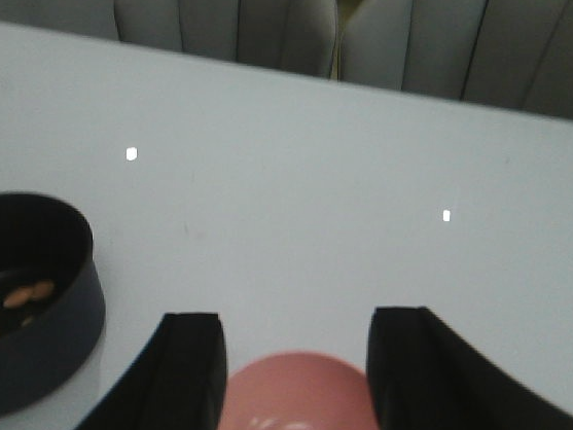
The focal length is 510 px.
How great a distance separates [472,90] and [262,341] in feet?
2.56

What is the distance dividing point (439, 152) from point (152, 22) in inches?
28.74

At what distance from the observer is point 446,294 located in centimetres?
47.8

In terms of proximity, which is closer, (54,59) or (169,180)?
(169,180)

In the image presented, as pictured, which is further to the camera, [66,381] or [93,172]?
[93,172]

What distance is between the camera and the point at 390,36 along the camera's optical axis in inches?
38.70

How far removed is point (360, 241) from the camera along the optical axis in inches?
20.95

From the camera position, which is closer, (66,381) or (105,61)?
(66,381)

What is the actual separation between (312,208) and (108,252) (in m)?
0.22

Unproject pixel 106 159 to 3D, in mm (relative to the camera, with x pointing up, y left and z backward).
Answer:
(70, 228, -643)

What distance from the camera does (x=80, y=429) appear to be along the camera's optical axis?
2.92 inches

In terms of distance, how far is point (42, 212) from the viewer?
0.45m

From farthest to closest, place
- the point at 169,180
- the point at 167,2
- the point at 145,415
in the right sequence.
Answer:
the point at 167,2
the point at 169,180
the point at 145,415

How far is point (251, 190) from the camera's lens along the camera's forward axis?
597 mm

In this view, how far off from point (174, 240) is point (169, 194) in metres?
0.08

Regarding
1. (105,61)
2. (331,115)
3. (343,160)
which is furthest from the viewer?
(105,61)

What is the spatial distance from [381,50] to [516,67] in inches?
9.85

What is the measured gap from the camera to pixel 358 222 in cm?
55.6

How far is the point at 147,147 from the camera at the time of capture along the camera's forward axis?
66.7cm

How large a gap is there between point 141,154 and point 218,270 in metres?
0.24

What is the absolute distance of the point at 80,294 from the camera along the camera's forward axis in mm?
383

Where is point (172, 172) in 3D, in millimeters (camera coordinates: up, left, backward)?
(53, 141, -625)

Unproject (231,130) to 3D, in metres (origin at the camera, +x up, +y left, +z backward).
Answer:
(0.118, 0.076, -0.705)
